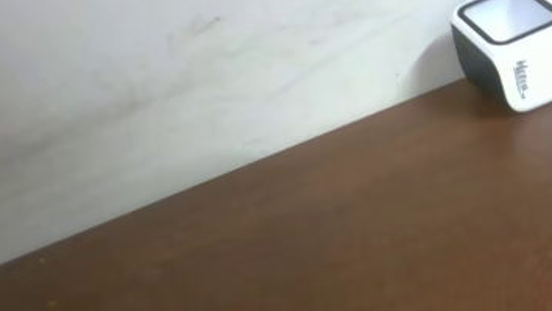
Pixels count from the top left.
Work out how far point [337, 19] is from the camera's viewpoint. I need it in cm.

58.8

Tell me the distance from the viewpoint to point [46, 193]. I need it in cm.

65.1

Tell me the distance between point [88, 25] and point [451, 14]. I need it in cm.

39.4

